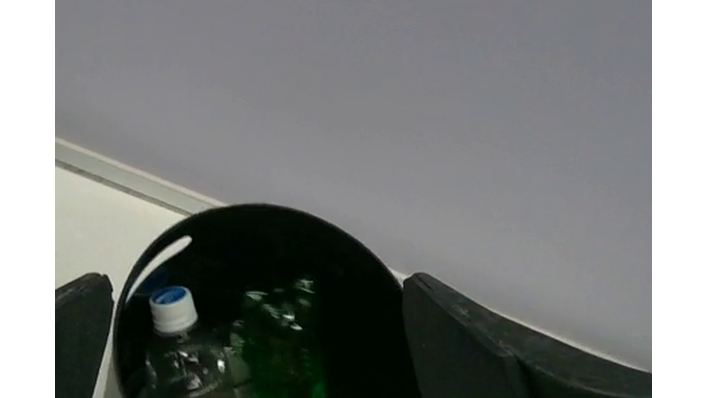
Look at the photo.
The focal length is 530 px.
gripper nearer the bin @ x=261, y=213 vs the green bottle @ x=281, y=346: bin
